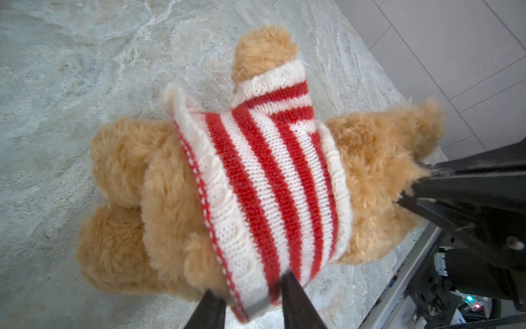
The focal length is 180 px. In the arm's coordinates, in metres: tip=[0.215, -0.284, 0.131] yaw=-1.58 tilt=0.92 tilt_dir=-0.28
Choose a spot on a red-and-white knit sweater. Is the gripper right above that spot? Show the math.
Red-and-white knit sweater: at (264, 176)
Where the gripper would land: (252, 281)
Gap right in the picture ≈ -0.007 m (measured in the arm's xy plane; from this camera angle, the point appears right of the landing spot)
Gap up in the picture ≈ 0.039 m
Picture right, in the arm's axes = (cos(yaw), sin(yaw)) = (cos(-1.58), sin(-1.58)) = (-0.009, -1.000)
Picture up, in the arm's axes = (-sin(yaw), cos(yaw)) = (1.000, -0.009)
Move = gap right × picture right + gap up × picture up = -0.007 × (-0.009, -1.000) + 0.039 × (1.000, -0.009) = (0.039, 0.007) m
New position = tip + move = (0.215, -0.284) + (0.039, 0.007) = (0.254, -0.277) m
Distance to move = √(0.039² + 0.007²) = 0.040 m
Lined up (within 0.02 m)? 0.040 ≥ 0.02, so no
